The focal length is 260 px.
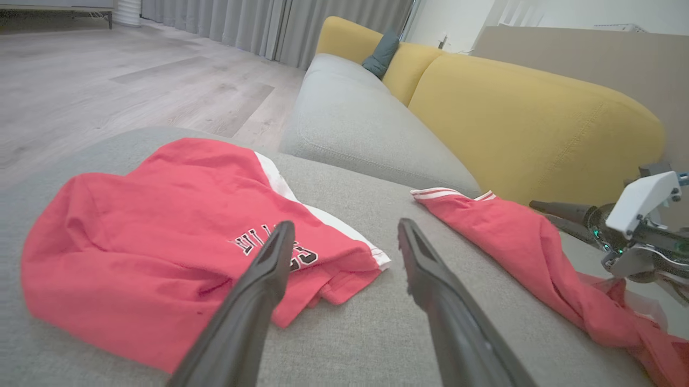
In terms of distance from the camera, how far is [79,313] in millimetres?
135

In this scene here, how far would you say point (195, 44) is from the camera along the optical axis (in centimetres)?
260.0

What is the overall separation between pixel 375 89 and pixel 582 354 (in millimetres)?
1454

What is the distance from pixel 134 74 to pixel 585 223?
80.40 inches

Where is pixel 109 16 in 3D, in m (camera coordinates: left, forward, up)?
(2.000, 2.096, 1.610)

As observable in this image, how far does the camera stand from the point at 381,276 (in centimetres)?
25.3

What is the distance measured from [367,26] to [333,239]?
3729mm

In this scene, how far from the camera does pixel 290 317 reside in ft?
0.598

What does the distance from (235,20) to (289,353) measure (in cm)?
388.9

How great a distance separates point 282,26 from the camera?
10.271 ft

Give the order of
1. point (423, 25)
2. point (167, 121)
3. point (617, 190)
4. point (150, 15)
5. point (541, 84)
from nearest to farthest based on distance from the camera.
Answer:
1. point (617, 190)
2. point (541, 84)
3. point (167, 121)
4. point (423, 25)
5. point (150, 15)

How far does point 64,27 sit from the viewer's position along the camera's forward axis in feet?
5.820

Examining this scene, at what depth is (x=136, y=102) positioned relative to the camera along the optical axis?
1.203 metres

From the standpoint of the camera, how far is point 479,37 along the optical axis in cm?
160.5

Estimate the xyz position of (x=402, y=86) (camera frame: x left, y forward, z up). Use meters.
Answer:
(-0.384, 1.725, 0.788)

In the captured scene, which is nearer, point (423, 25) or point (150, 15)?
point (423, 25)

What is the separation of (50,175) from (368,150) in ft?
1.761

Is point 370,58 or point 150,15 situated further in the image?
point 150,15

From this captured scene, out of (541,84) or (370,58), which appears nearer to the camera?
(541,84)

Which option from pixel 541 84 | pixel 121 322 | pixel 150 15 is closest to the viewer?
pixel 121 322

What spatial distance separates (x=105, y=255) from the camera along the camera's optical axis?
0.155 m

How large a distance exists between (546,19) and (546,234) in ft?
6.064

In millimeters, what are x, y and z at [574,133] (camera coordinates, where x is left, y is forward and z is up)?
(-528, 582, 167)
